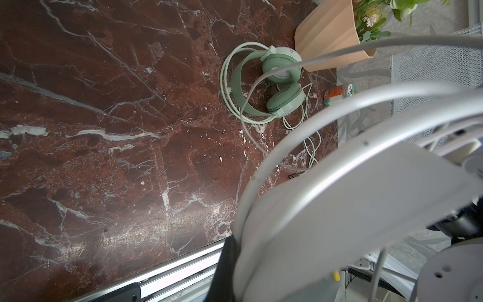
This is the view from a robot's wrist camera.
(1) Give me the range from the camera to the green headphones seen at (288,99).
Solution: 41.7 cm.
